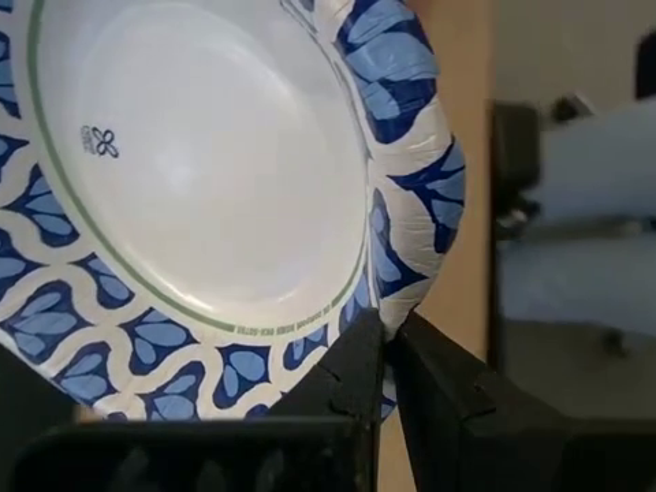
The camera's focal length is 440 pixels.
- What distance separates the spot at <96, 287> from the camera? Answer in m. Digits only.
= 0.162
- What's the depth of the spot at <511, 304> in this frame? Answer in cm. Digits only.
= 74.3
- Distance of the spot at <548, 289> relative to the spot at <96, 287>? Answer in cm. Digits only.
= 66.3
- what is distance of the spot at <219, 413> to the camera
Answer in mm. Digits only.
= 144
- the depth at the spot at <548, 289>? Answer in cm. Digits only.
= 66.9
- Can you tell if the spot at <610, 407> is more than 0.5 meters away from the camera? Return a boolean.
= True
